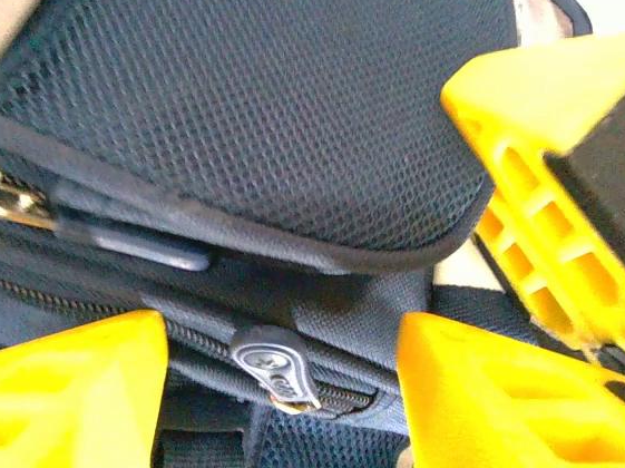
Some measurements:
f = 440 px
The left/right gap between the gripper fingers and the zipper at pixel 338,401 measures 14 millimetres to the right.
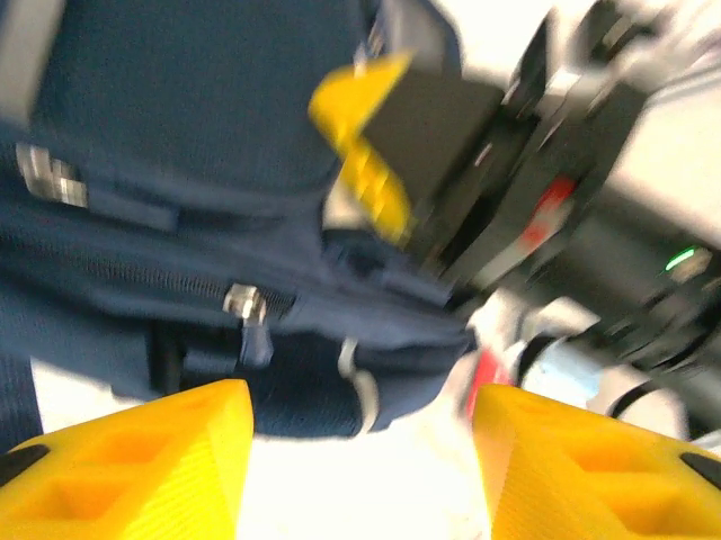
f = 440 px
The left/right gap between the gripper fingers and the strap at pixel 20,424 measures 151 millimetres to the left.
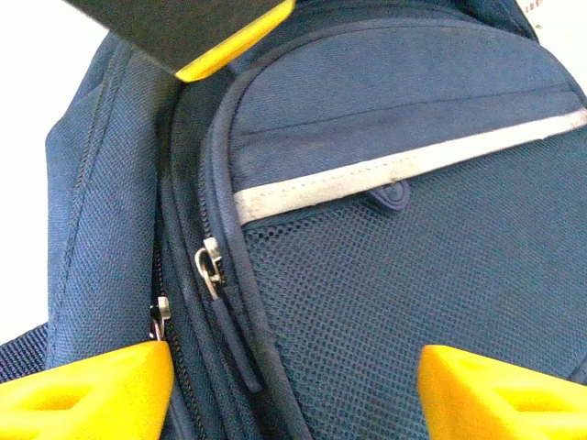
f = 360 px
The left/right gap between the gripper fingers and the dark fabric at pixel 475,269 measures 67 millimetres to the right.
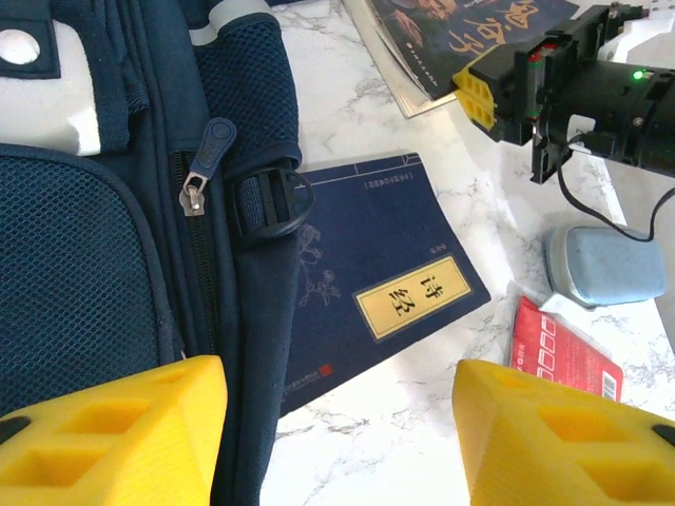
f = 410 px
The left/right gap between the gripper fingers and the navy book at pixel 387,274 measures 31 millimetres to the right.
